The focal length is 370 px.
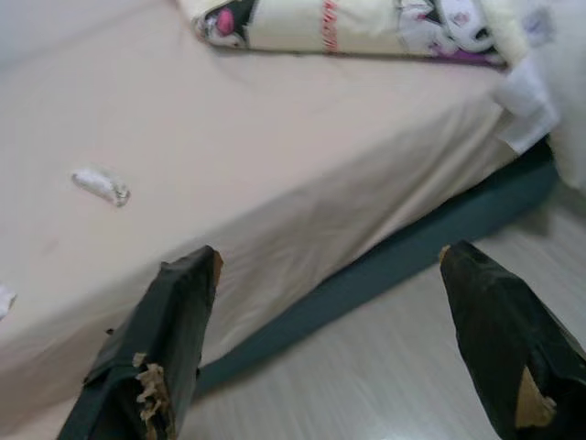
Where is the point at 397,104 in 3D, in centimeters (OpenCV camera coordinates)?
(15.4, -16.3, 54.7)

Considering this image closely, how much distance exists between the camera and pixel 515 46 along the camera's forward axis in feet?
1.637

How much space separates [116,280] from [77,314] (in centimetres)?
6.7

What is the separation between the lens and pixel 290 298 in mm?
598

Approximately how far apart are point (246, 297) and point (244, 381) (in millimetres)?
335

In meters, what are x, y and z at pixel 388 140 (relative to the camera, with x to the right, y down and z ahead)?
(0.133, -0.105, 0.519)

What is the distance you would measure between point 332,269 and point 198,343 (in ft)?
1.737

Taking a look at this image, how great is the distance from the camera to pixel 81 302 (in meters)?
0.472

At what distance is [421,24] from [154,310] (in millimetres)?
597

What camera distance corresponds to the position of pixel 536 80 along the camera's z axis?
0.497m

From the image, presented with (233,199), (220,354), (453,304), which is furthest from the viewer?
(220,354)

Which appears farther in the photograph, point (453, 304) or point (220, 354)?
point (220, 354)

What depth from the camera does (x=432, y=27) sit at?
540 mm

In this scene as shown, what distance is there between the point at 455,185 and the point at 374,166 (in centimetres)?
17.7

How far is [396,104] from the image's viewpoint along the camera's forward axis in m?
0.549

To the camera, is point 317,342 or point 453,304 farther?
point 317,342

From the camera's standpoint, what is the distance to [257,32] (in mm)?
661

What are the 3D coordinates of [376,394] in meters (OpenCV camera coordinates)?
(0.161, 0.344, 0.717)

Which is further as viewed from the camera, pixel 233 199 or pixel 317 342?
pixel 317 342

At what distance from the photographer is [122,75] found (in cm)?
79.5

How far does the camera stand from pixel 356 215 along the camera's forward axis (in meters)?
0.553

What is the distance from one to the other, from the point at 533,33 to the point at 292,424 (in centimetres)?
75.4

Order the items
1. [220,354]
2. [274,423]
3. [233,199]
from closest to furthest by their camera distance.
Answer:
[233,199] → [220,354] → [274,423]
